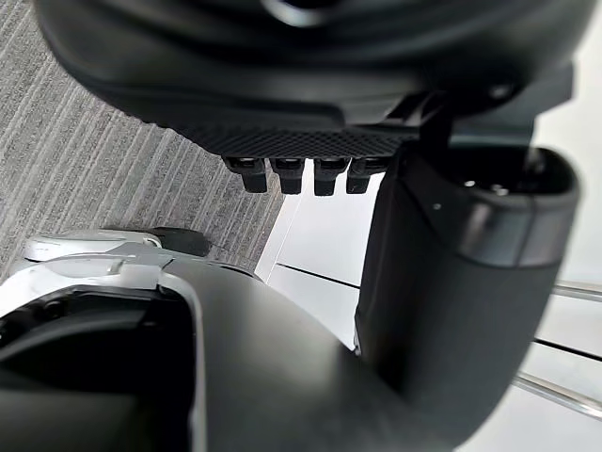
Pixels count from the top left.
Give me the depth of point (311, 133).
6.8 centimeters
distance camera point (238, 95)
5.1 centimeters
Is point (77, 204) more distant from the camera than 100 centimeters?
no
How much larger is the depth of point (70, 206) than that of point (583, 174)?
28.5 centimeters
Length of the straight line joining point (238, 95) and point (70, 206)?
60.6 centimeters
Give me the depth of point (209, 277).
8.9 centimeters
